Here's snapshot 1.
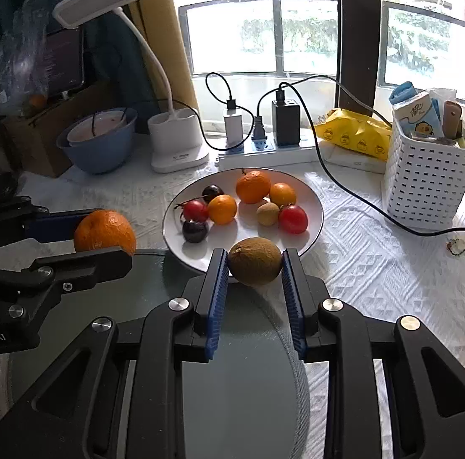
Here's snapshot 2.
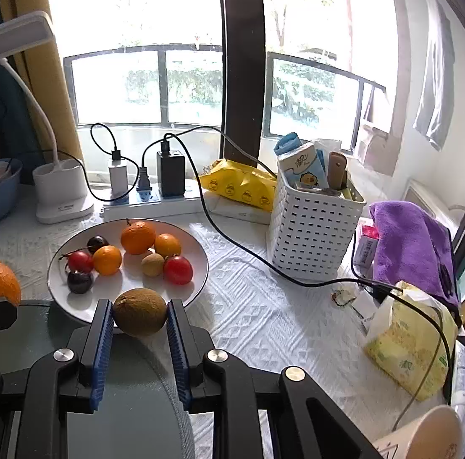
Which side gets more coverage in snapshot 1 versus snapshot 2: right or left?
left
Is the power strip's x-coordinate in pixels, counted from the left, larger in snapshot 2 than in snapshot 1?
no
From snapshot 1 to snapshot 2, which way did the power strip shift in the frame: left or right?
left
